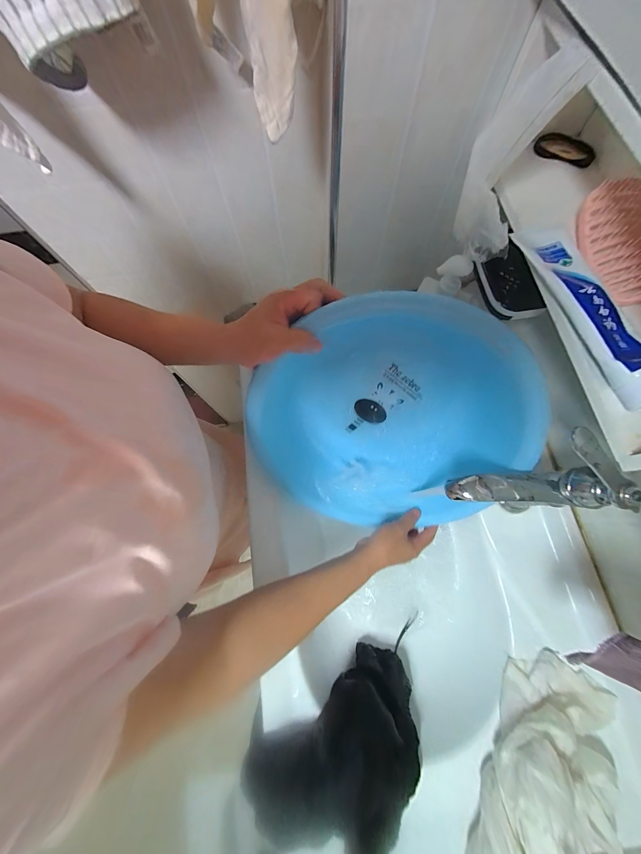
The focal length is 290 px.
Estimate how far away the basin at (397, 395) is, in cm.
42.2
